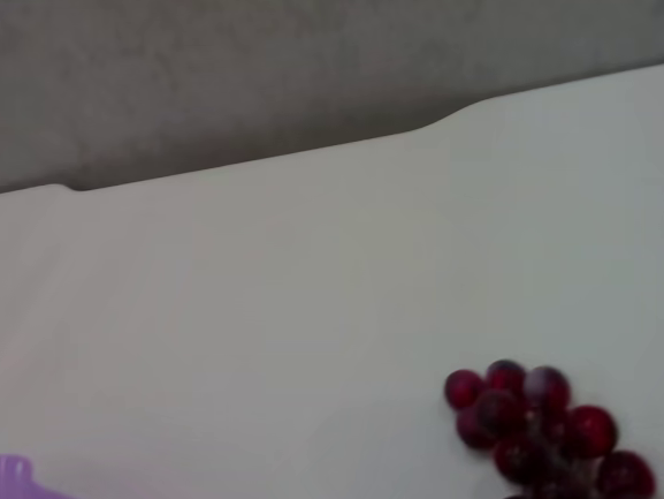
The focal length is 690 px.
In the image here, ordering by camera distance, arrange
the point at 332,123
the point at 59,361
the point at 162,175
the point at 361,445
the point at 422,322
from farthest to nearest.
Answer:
the point at 162,175
the point at 332,123
the point at 59,361
the point at 422,322
the point at 361,445

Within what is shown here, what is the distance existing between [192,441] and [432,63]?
31.8 cm

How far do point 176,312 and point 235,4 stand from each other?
0.229m

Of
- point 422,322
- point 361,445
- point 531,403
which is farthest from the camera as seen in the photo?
point 422,322

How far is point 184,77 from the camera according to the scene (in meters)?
0.571

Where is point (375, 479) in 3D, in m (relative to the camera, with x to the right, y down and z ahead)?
(0.019, 0.101, 0.309)

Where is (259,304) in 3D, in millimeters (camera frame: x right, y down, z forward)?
(-45, 34, 436)

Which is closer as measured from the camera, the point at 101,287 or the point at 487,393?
the point at 487,393

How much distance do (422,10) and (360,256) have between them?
0.608ft

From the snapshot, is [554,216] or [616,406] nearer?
[616,406]

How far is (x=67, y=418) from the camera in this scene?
41.8 cm

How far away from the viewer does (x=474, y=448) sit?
298 mm

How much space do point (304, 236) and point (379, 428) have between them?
0.583ft

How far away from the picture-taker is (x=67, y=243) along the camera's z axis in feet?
1.950

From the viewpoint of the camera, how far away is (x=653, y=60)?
48.4cm

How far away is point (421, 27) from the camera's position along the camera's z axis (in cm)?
49.8

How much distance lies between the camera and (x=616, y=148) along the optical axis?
0.426m

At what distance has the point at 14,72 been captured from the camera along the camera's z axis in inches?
23.60

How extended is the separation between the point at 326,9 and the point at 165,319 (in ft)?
0.806

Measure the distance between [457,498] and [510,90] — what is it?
13.13 inches

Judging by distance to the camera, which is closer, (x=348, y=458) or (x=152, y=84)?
(x=348, y=458)

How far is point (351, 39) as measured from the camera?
51.5 centimetres

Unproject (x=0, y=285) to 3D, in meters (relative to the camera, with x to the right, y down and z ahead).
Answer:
(-0.270, 0.029, 0.579)
